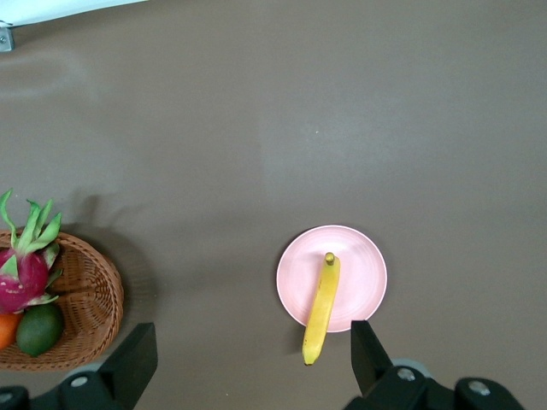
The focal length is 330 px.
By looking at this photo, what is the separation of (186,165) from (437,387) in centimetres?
55.5

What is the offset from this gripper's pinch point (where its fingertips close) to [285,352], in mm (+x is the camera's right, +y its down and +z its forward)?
(30, 218, 464)

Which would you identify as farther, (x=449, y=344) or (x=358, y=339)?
(x=449, y=344)

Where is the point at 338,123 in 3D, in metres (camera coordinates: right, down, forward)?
(0.111, -0.148, 0.590)

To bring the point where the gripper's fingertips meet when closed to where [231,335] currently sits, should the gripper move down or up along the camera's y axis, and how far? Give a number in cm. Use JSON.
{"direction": "down", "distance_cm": 18.5}

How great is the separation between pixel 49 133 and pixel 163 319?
1.321 feet

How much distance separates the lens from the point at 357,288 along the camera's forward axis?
0.608 meters

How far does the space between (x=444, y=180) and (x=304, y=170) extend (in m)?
0.254

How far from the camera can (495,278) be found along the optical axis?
60.8cm

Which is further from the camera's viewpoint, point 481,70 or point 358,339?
point 481,70

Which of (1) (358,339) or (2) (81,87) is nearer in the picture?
(1) (358,339)

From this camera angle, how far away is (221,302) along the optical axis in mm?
621

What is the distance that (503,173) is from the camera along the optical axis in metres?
0.592

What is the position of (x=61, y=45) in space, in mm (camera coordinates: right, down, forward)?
(-384, -288, 586)

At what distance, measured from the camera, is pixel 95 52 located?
0.586 meters

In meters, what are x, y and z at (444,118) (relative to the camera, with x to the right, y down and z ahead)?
(0.300, -0.157, 0.586)

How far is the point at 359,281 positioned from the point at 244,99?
0.390 m

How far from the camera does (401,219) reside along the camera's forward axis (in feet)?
1.977

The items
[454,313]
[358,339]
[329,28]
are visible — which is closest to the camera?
[358,339]

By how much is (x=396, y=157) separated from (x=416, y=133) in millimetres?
56

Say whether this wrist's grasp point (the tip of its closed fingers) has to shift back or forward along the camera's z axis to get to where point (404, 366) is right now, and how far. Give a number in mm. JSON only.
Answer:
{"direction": "back", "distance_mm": 58}

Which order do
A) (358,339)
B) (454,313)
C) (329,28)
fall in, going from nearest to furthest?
(358,339)
(329,28)
(454,313)

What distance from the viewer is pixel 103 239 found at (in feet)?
2.008

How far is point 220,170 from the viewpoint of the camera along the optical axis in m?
0.600

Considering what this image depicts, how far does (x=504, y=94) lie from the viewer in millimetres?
580

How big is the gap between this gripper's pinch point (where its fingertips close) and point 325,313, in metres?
0.432

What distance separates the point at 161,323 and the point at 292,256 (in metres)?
0.280
